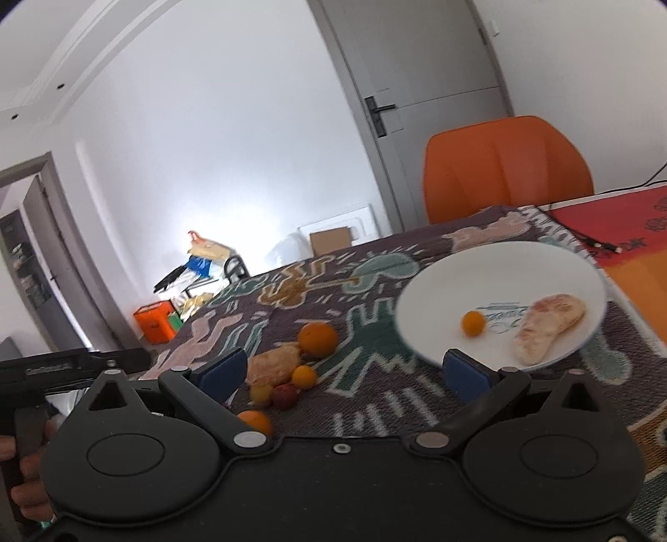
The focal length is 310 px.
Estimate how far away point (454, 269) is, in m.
0.34
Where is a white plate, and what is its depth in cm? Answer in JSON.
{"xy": [480, 271], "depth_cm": 33.1}
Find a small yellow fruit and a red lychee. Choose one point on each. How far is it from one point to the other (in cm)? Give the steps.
Small yellow fruit: pixel (304, 376), depth ≈ 28.9 cm
Red lychee: pixel (285, 396), depth ≈ 27.5 cm
Gap in the image plane ≈ 2.4 cm
Depth gap = 28.9 - 27.5 = 1.4 cm
Distance = sqrt(gap in the image plane^2 + depth gap^2) = sqrt(2.4^2 + 1.4^2) = 2.8 cm
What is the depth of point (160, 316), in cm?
222.3
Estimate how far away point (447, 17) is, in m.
1.19
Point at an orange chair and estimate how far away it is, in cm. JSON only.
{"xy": [507, 167], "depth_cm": 71.3}
